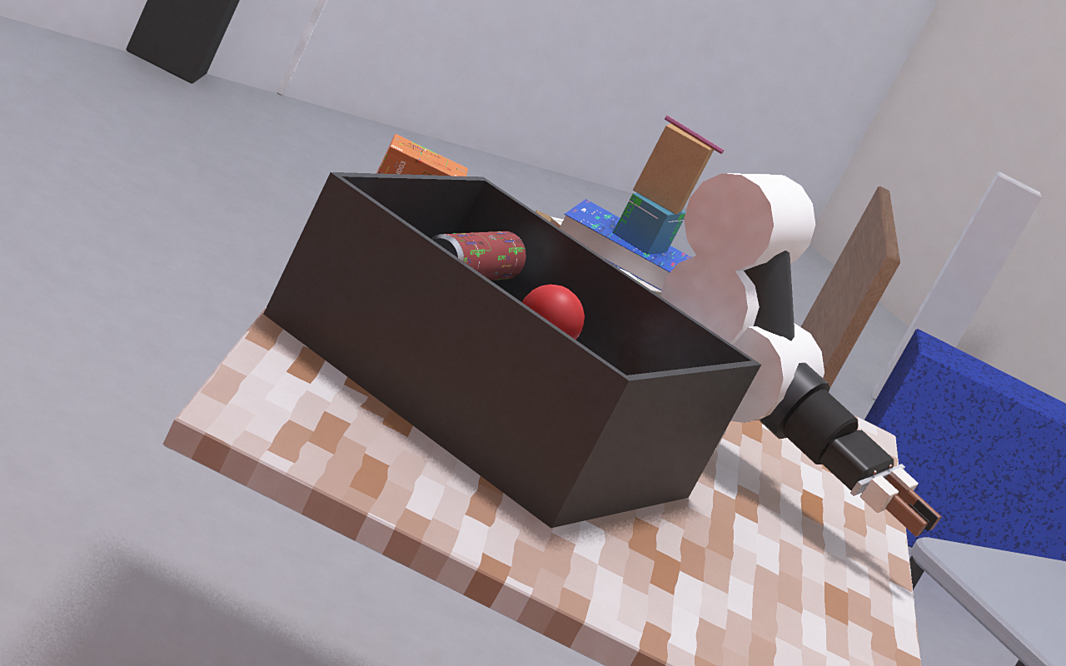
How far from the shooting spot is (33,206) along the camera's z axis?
4495mm

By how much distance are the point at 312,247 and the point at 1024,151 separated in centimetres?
446.8

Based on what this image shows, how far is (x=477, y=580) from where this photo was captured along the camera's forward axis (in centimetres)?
217.4

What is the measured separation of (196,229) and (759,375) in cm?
234.0

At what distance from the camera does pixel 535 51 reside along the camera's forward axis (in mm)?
6317

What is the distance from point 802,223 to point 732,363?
268 millimetres

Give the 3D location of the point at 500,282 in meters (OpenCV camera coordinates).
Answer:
(-0.036, -0.057, 2.695)

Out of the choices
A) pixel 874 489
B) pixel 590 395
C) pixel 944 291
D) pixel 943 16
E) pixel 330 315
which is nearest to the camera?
pixel 590 395

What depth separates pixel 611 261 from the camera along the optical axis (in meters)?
2.89

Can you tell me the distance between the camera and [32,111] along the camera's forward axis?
4.98 m

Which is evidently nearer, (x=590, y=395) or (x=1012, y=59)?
(x=590, y=395)

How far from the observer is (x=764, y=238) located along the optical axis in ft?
8.64

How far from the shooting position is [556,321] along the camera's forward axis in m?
2.49

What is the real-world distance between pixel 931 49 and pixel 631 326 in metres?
4.54

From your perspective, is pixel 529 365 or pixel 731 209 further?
pixel 731 209

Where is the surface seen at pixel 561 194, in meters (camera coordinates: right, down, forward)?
(0.076, -0.368, 6.375)

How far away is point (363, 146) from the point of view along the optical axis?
19.383ft

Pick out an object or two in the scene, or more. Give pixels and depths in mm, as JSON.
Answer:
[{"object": "can", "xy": [487, 252], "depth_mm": 2574}]
